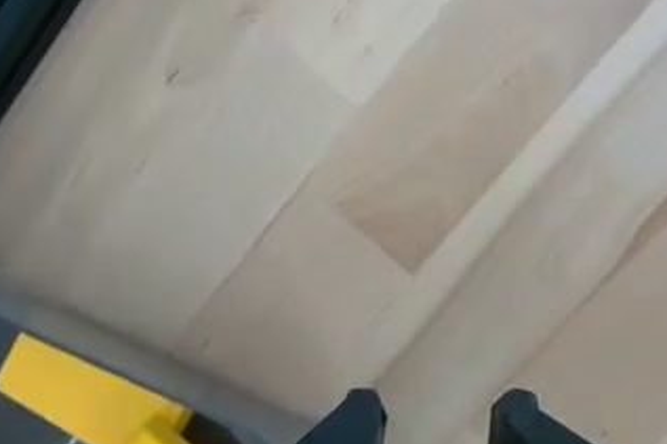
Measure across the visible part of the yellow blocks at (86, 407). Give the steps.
Actual size ≈ 2.5 cm
Endpoints: (72, 437), (104, 370)
Apparent size = sqrt((104 - 72)^2 + (437 - 370)^2) = 74 px
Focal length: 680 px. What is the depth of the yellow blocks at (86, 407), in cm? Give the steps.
Depth = focal length * actual size / apparent size = 680 * 2.5 / 74 = 23.0 cm
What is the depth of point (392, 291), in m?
0.224
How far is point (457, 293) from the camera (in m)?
0.220
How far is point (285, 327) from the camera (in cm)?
23.2
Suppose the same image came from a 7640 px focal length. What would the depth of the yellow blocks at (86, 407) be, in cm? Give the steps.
Depth = focal length * actual size / apparent size = 7640 * 2.5 / 74 = 258.1 cm
